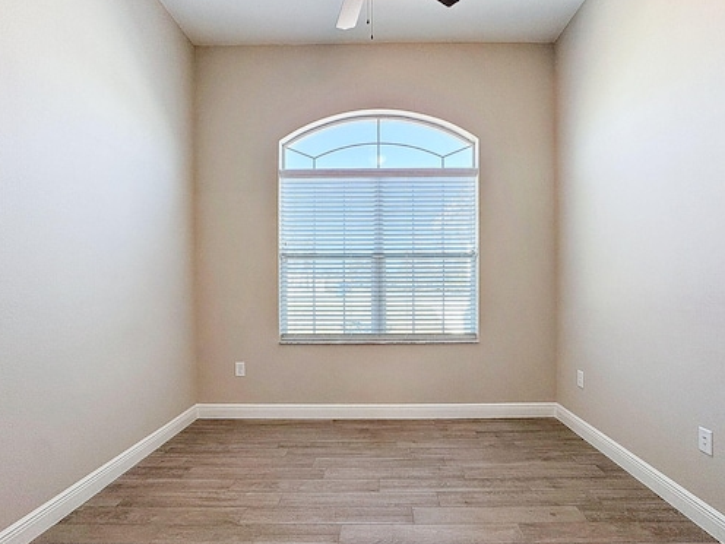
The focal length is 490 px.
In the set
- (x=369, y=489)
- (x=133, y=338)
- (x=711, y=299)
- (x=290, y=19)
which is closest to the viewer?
(x=711, y=299)

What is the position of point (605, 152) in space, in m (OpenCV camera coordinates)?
(1.50, -0.73, 3.02)

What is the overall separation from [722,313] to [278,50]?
3.50 metres

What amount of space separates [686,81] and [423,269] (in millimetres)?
2188

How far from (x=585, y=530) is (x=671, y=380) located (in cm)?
84

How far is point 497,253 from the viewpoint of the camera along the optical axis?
388cm

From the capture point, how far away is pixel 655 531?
2.00m

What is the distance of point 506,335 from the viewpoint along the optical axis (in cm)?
387

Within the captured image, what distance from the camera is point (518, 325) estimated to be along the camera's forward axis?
387 centimetres

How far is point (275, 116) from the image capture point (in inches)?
156

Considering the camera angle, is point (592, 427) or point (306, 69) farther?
point (306, 69)

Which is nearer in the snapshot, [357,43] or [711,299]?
[711,299]

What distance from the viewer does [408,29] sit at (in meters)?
3.71

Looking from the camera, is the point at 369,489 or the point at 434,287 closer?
the point at 369,489

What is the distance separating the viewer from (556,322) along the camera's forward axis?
3.84 meters

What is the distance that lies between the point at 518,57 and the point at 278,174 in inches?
83.0

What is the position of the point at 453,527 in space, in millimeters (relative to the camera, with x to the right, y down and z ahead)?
(393, 1093, 2073)

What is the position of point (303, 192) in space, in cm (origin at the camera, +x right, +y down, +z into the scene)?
(-47, -64, 403)

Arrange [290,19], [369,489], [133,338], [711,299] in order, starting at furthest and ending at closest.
[290,19] > [133,338] > [369,489] > [711,299]

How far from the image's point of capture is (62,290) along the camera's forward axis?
2.29 metres

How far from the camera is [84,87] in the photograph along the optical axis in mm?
2528

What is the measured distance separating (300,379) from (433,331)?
3.71ft

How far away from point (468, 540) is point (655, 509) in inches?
37.4
